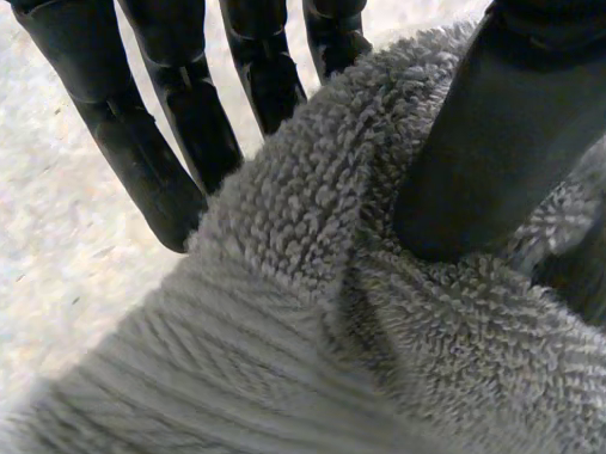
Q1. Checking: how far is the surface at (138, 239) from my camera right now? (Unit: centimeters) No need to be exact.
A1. 62 cm

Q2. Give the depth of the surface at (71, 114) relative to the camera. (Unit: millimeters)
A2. 571 mm

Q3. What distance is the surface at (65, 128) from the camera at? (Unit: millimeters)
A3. 569 mm

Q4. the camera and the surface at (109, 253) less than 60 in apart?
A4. Yes

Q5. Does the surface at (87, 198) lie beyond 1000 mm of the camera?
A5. No

